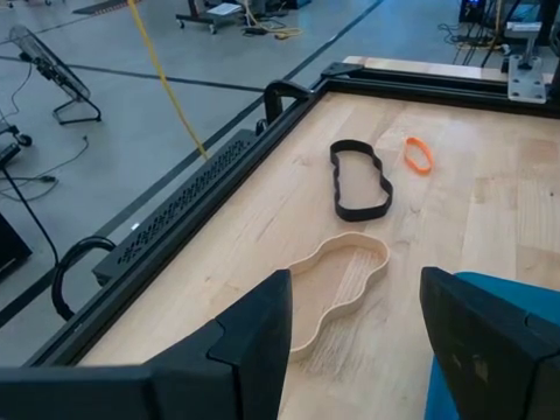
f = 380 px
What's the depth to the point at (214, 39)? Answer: 381.1cm.
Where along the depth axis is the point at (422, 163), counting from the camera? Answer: 43.4cm.
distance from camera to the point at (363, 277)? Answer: 31.8cm.
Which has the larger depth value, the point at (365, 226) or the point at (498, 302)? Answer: The point at (365, 226).
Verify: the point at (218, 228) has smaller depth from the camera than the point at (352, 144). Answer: Yep.
